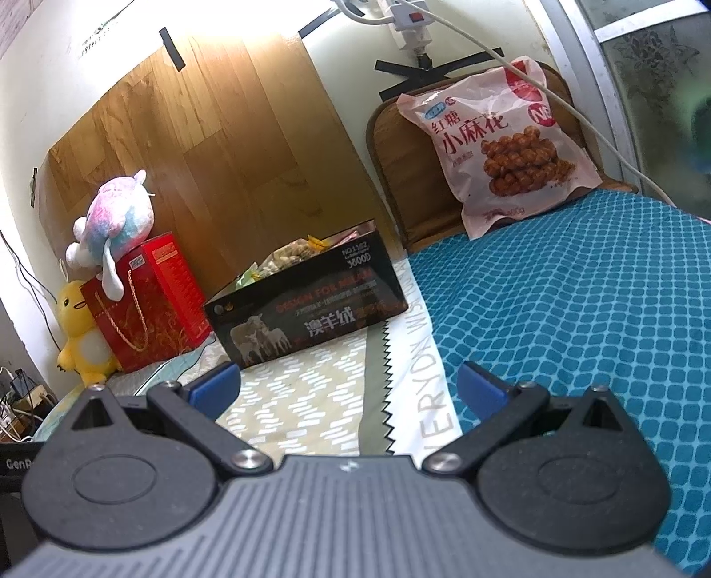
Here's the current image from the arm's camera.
Operator: i need the depth for pixel (109, 270)
(A) 48.9 inches
(B) 15.7 inches
(C) 27.7 inches
Robot: B
Operator: Roughly how much farther back than pixel (419, 86) is pixel (179, 238)?
(A) 4.1 inches
(B) 1.3 inches
(C) 2.3 inches
Robot: A
Operator: Pixel (434, 58) — depth?
(A) 9.8 inches
(B) 5.8 inches
(C) 27.3 inches
(D) 16.3 inches
Robot: D
Operator: Which of these two is further from the camera: pixel (183, 43), pixel (89, 306)?
(A) pixel (89, 306)
(B) pixel (183, 43)
Robot: A
Operator: Pixel (560, 214) closer than 20 inches to the lens?
(A) No
(B) Yes
Robot: B
